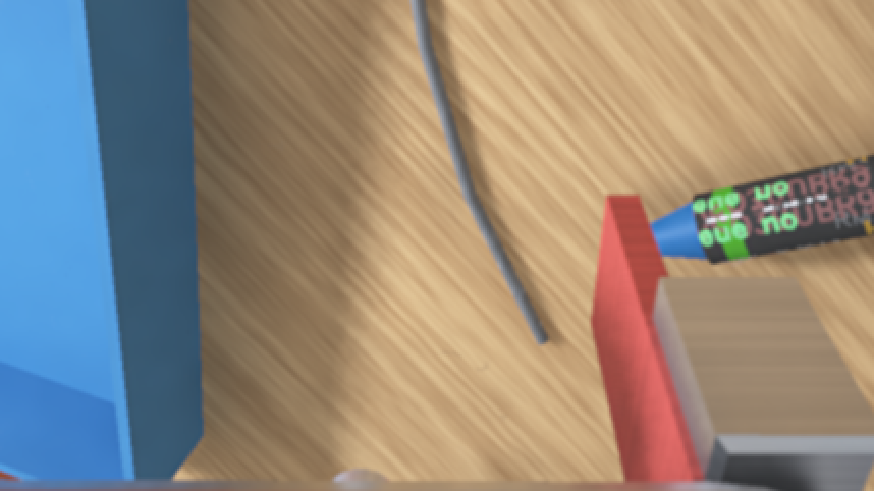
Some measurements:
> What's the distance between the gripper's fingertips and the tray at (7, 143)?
The tray sits 0.196 metres from the gripper's fingertips.
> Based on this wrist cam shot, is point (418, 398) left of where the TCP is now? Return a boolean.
false
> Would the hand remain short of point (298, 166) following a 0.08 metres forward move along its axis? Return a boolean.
true
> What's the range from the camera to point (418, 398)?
In camera coordinates, point (418, 398) has a depth of 0.270 metres.
